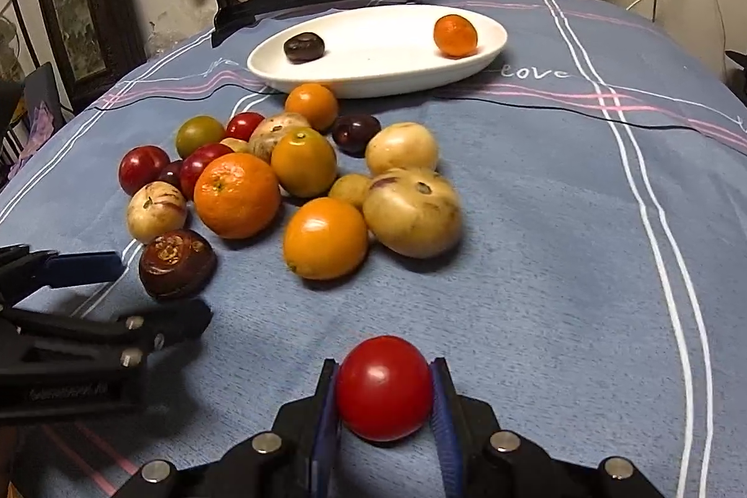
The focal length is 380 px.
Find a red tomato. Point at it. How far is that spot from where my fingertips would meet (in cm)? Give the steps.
Where the fingertips would meet: at (390, 379), depth ≈ 12.9 cm
Red tomato: at (384, 388), depth ≈ 10.1 cm
Ahead = object depth - fingertip depth = 10.1 - 12.9 = -2.8 cm
Right of the fingertips ≈ -0.2 cm
Down from the fingertips ≈ -0.5 cm
Distance = sqrt(ahead^2 + right^2 + down^2) = sqrt((-2.8)^2 + (-0.2)^2 + (-0.5)^2) = 2.9 cm
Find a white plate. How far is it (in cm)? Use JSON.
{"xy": [380, 49], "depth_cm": 35.7}
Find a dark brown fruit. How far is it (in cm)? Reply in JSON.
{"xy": [176, 265], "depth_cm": 16.9}
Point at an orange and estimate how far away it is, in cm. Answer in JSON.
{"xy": [235, 195], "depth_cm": 17.3}
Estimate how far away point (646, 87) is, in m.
0.267
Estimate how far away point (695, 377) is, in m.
0.114
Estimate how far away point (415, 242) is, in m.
0.157
